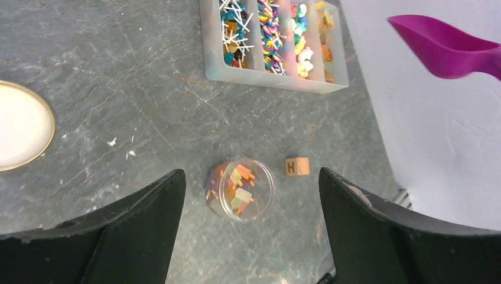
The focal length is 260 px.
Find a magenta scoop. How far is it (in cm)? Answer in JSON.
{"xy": [454, 53], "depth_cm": 25.8}
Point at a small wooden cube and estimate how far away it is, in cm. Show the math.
Pixel: (296, 164)
Opposite edges: (285, 167), (309, 165)
Apparent span = √((309 - 285)² + (167 - 165)²) = 24 px
Physical span ≈ 4.1 cm
Depth = focal length × physical span / apparent span = 260 × 4.1 / 24 = 44.4 cm
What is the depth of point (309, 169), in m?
0.494
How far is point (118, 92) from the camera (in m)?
0.311
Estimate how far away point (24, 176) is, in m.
0.251
